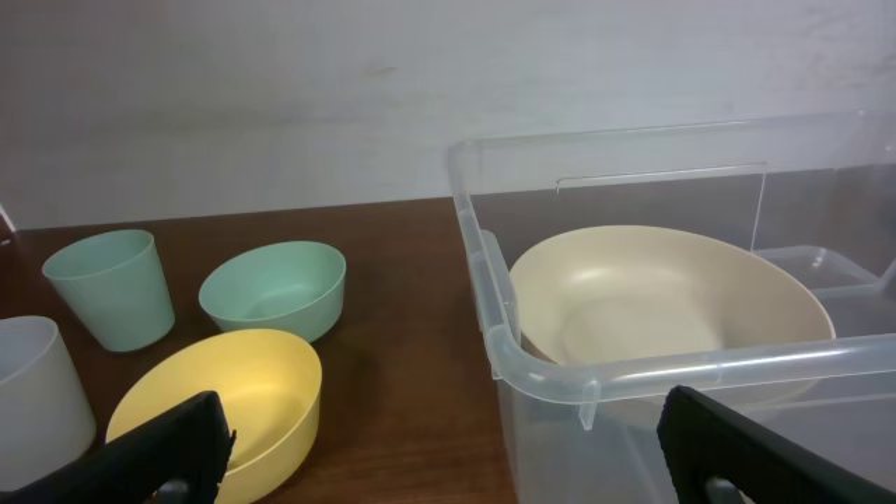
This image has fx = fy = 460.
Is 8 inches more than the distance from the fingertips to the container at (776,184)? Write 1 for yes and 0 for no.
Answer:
0
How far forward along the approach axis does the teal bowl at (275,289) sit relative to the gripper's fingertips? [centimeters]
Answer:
The approach-axis offset between the TCP and the teal bowl at (275,289) is 29.5 centimeters.
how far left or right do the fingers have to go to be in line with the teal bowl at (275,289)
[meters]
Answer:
Measured left/right from the fingertips, the teal bowl at (275,289) sits 0.163 meters left.
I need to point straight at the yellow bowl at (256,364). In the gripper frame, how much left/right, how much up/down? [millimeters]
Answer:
The in-plane displacement from the gripper axis to the yellow bowl at (256,364) amounts to 134 millimeters left and 137 millimeters down.
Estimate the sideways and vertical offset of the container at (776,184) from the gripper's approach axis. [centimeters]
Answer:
The alignment correction needed for the container at (776,184) in the end effector's frame is 29.7 centimeters right and 5.2 centimeters down.
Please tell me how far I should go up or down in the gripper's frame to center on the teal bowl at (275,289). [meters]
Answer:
The up/down move of the end effector in its own frame that lines it up with the teal bowl at (275,289) is 0.145 meters down.
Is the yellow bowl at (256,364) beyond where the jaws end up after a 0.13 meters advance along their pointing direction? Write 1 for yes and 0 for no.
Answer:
1
